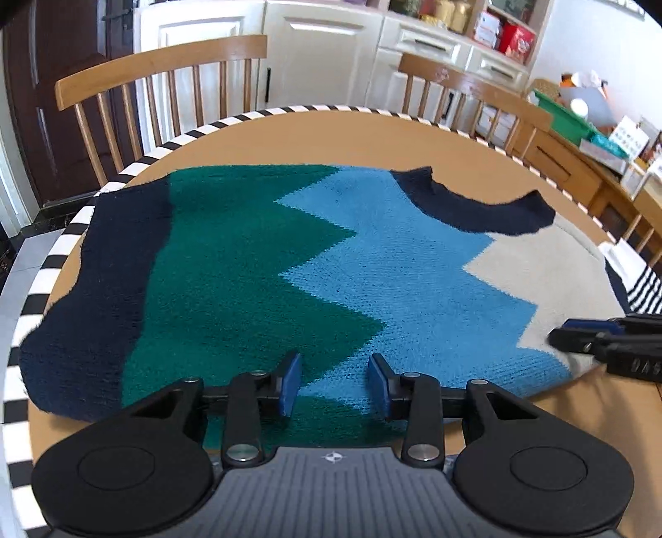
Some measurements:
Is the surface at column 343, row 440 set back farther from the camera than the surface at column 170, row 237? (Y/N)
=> N.
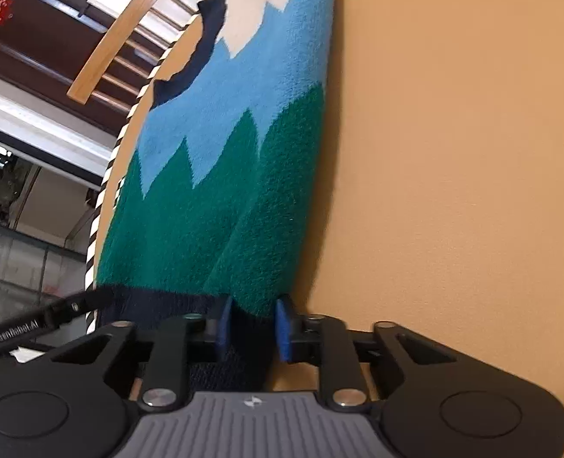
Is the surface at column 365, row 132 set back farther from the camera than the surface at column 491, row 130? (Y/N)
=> Y.
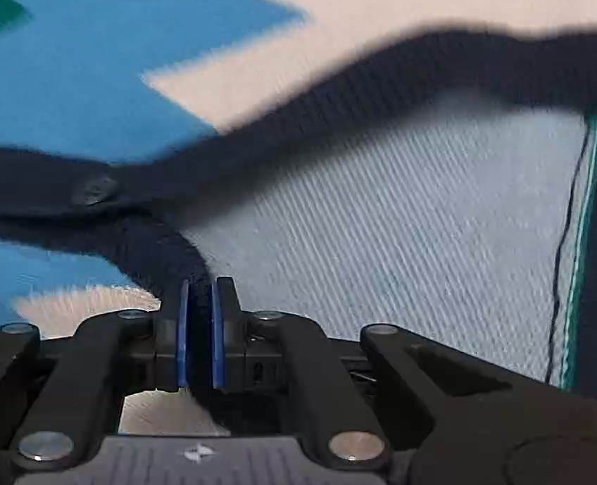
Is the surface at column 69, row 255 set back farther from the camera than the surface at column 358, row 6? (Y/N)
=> N.
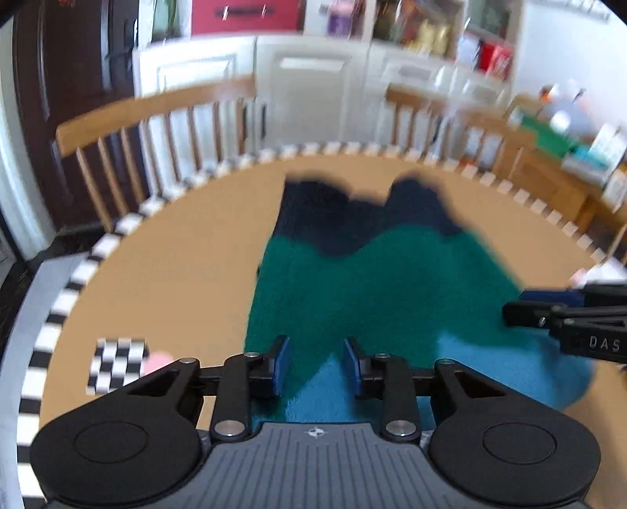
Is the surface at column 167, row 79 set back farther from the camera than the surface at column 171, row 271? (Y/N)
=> Y.
